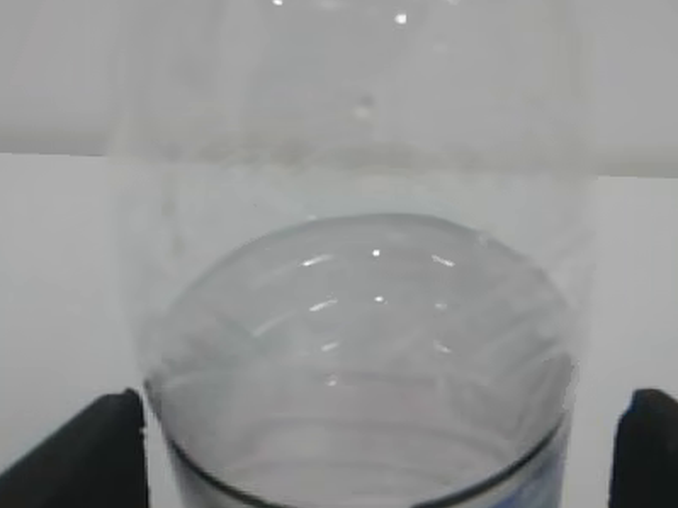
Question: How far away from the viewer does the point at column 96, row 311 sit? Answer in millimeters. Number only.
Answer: 324

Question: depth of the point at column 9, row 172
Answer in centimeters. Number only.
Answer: 41.1

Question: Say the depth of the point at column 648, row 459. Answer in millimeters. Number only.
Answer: 100

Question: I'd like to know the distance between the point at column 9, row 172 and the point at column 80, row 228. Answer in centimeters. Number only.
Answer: 6.8

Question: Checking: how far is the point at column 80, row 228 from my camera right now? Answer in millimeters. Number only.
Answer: 369

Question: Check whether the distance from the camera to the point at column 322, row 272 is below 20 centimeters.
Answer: nope

